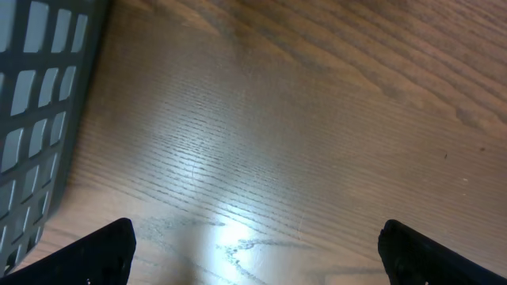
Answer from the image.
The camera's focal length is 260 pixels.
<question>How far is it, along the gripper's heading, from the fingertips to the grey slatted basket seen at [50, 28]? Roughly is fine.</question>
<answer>85mm</answer>
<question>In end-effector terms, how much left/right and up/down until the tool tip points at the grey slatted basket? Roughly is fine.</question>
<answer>Left: 114mm; up: 67mm</answer>
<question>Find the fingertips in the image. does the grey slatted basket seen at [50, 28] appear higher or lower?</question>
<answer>Higher</answer>
